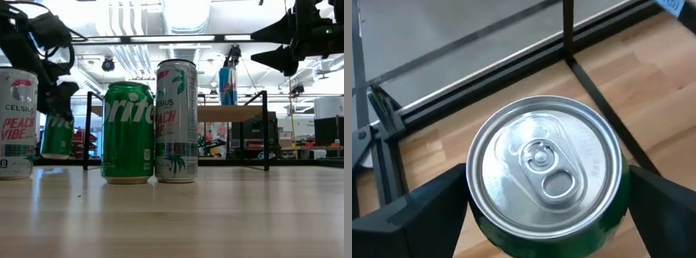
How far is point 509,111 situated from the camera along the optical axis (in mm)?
102

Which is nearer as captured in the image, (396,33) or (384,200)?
(384,200)

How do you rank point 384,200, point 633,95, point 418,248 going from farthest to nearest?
1. point 633,95
2. point 384,200
3. point 418,248

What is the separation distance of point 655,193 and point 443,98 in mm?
247

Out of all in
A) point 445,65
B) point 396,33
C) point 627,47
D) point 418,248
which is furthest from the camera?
point 396,33

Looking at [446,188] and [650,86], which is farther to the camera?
[650,86]

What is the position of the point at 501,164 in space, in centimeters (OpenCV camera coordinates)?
(-0.8, 1.3, 9.2)

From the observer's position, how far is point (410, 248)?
60 mm

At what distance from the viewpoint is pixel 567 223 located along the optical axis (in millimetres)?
80

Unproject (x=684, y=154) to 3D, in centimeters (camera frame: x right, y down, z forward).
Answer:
(14.0, 2.2, 21.7)

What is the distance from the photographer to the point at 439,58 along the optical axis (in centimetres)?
150.8

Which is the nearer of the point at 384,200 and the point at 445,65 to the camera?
the point at 384,200

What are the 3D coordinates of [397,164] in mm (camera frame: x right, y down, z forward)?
(-130, 37, 258)

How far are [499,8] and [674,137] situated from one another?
1617mm

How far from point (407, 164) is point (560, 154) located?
22.1 cm

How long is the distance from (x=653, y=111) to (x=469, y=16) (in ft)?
5.367

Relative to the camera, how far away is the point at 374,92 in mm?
273

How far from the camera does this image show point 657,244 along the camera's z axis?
8.2 centimetres

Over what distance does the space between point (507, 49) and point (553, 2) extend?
436 millimetres

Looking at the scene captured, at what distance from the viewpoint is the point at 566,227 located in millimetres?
80

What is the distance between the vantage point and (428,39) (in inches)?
63.38

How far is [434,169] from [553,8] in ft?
4.948

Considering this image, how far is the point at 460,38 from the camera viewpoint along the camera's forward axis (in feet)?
5.109
